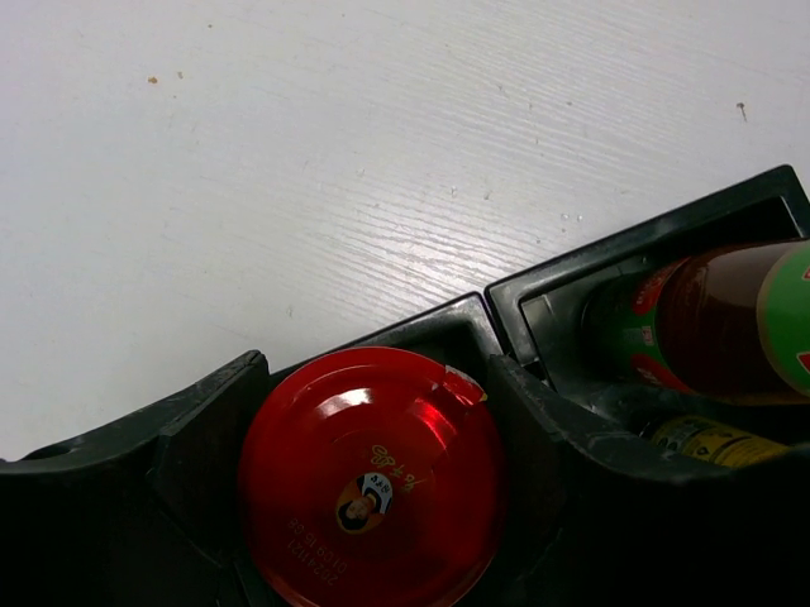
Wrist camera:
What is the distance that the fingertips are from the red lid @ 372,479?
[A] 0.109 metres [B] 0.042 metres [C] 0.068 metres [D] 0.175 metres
B

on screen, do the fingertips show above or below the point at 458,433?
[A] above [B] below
A

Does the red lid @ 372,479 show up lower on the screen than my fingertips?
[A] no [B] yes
B

